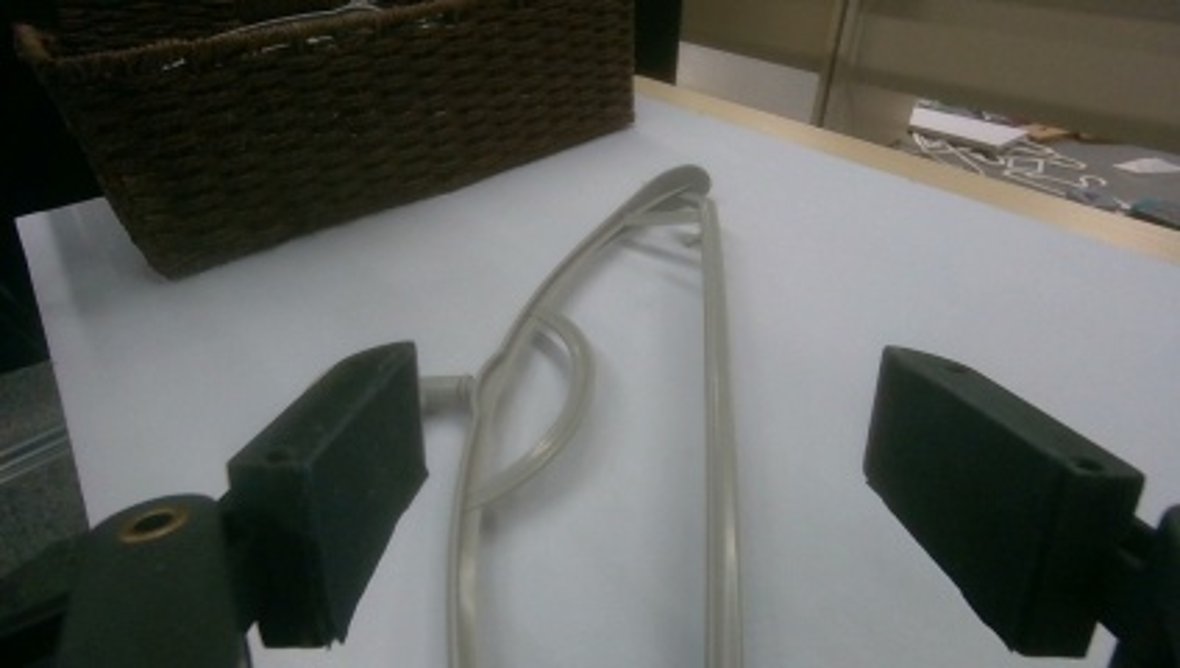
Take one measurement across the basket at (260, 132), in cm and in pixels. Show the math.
Real size ≈ 36.2 cm
Opposite edges: (88, 152), (629, 81)
Size in the image = √((629 - 88)² + (152 - 81)²) = 546 px
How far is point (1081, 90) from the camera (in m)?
1.291
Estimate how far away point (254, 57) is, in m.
0.325
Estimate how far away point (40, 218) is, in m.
0.412
